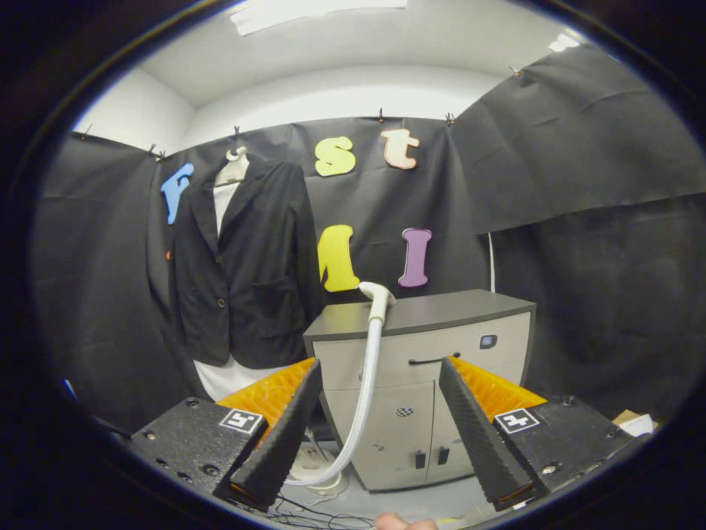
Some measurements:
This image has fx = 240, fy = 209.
In this photo, of the grey cabinet at pixel <422, 367> and pixel <182, 287>, the more distant one is pixel <182, 287>.
The depth of pixel <398, 301> is 69.0 cm.
Seen from the camera, pixel <314, 308> lies at a depth of 62.5 cm.
By my estimate, the white garment at pixel <227, 379> is 50.0 cm from the camera.
Looking through the camera, the black jacket at pixel <242, 265> is about 55.3 cm away.
